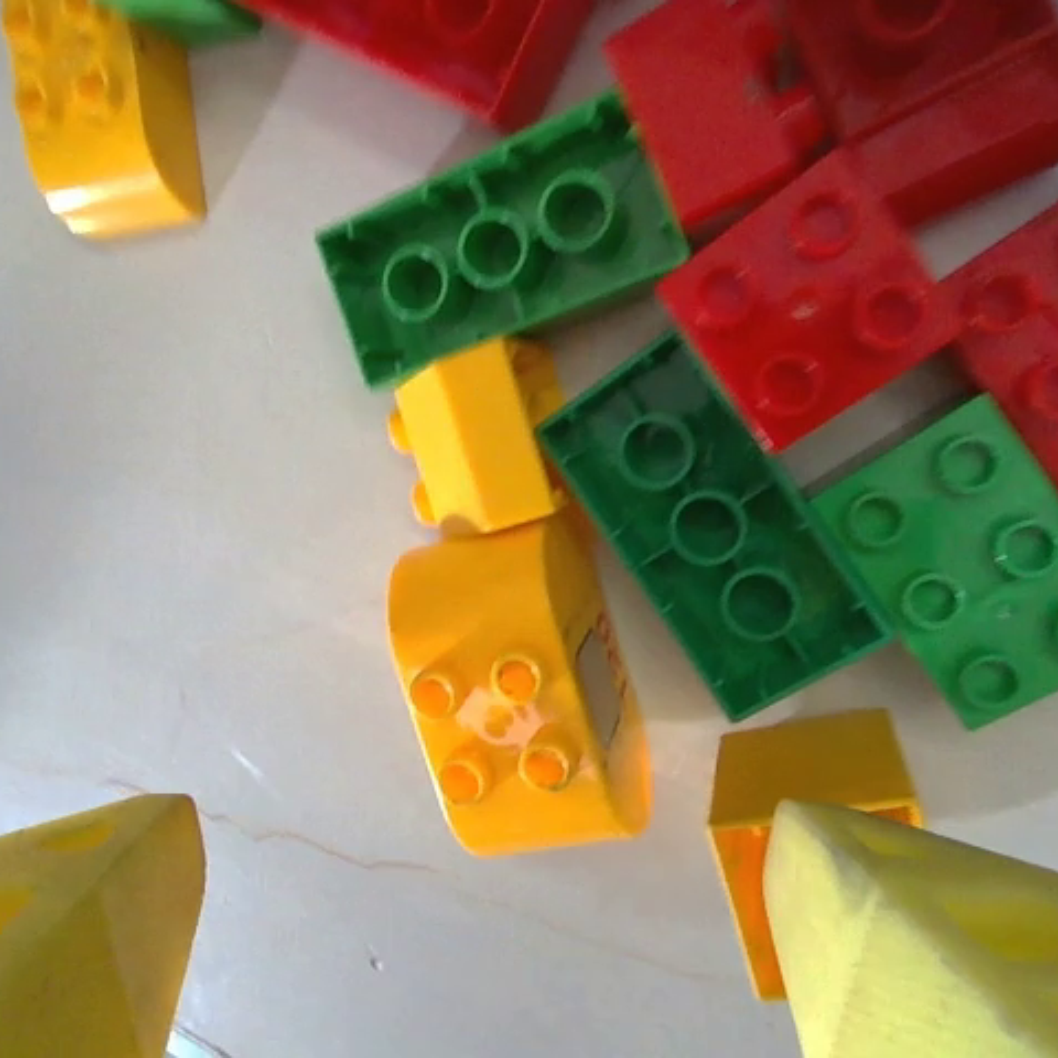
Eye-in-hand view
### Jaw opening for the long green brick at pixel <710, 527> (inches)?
The long green brick at pixel <710, 527> is roughly 1.2 inches across.

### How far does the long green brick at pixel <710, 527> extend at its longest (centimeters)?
The real-world length of the long green brick at pixel <710, 527> comes to approximately 6.3 centimeters.

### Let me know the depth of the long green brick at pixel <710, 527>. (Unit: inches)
The long green brick at pixel <710, 527> appears at a camera distance of 6.0 inches.

